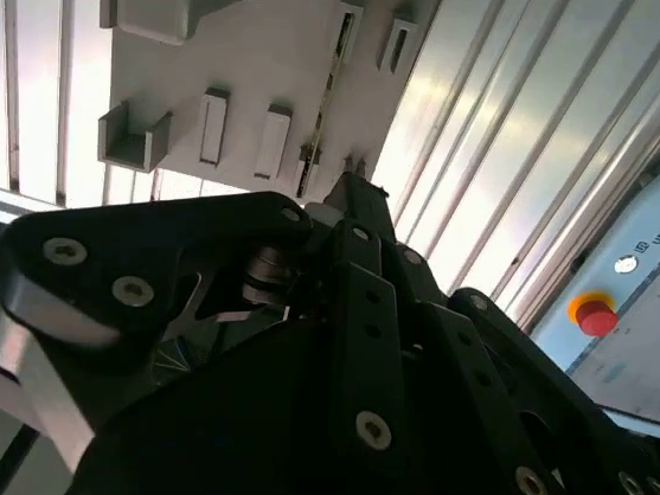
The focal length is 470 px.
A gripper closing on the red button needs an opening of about 0.03 meters.
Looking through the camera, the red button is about 0.38 meters away.
